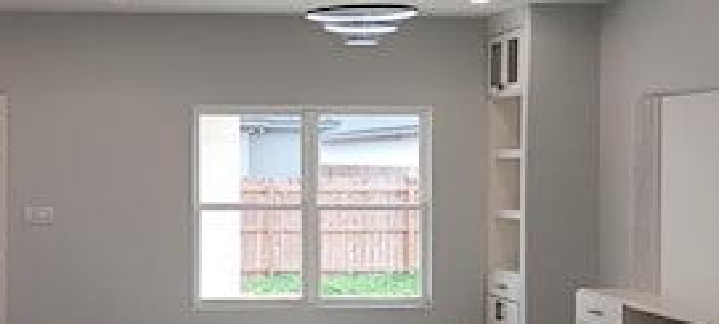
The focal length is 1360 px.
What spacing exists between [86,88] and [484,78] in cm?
280

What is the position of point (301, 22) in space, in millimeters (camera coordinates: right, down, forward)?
(-410, -971, 9514)

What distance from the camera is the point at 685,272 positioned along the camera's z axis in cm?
801

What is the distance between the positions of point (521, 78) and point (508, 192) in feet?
3.30

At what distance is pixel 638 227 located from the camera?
855 centimetres

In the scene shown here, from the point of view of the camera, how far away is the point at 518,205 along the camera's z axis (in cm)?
963

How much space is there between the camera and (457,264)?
9.77 metres

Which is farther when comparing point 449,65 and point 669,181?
point 449,65

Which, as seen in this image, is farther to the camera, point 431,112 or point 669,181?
point 431,112

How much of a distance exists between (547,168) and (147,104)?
2717 mm

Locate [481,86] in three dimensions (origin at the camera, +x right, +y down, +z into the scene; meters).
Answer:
(0.85, -0.53, 9.78)

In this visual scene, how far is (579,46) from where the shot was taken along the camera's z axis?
356 inches

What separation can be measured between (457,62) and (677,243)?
7.55 ft

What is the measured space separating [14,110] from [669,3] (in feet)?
14.0

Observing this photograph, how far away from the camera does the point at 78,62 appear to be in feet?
30.1

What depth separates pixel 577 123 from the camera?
9.05 meters

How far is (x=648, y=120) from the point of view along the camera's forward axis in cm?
846

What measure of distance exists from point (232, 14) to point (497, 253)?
251cm

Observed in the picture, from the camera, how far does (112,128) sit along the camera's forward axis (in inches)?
363

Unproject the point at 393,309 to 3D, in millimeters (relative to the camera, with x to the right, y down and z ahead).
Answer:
(239, 1041, 9676)
